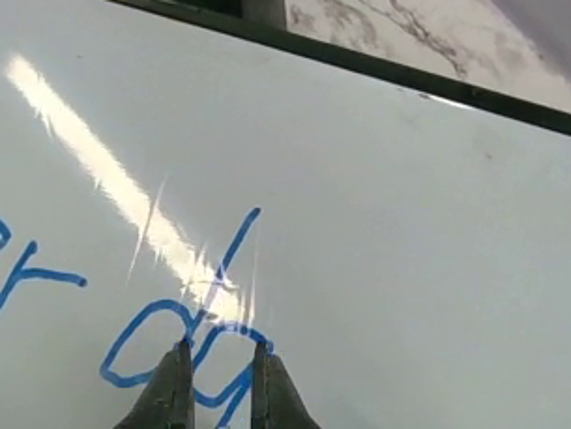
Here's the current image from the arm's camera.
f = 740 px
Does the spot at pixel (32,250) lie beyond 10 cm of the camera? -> yes
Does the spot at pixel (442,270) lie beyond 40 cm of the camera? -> no
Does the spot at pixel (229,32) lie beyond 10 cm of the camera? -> yes
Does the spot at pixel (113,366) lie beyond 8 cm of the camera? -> yes
